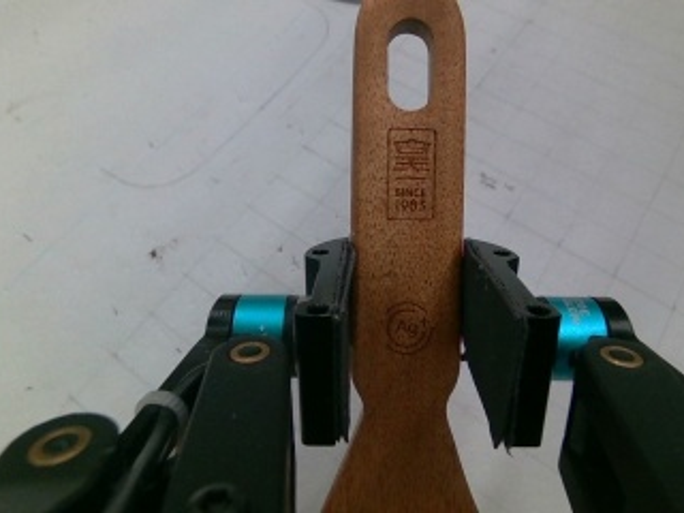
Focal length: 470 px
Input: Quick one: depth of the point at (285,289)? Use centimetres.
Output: ~18.7 cm
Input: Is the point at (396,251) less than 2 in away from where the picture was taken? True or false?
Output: false
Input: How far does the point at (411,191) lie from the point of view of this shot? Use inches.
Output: ~3.5 in
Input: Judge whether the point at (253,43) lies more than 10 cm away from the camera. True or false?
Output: true
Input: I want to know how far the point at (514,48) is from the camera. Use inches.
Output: ~9.4 in
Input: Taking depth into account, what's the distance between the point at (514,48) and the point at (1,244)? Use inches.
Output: ~10.3 in
